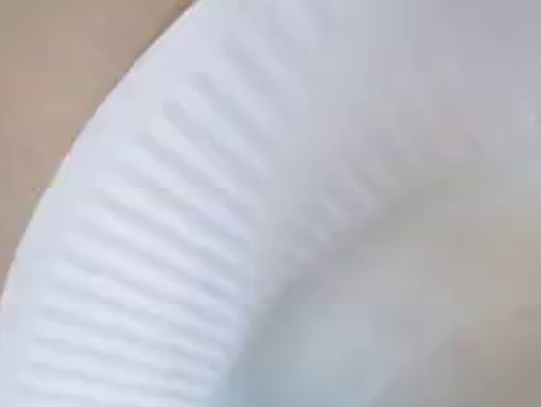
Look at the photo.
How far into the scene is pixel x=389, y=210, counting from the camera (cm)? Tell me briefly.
About 7.9 centimeters.
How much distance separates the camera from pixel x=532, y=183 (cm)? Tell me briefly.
7.6 centimeters or so.
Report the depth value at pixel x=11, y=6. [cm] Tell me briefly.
Maybe 7.7 centimeters.
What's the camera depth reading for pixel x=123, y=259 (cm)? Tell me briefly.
I'd estimate 8.4 centimeters.
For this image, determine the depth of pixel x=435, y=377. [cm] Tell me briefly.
About 8.6 centimeters from the camera.
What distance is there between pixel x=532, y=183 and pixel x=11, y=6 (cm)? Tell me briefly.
I get 6.5 centimeters.
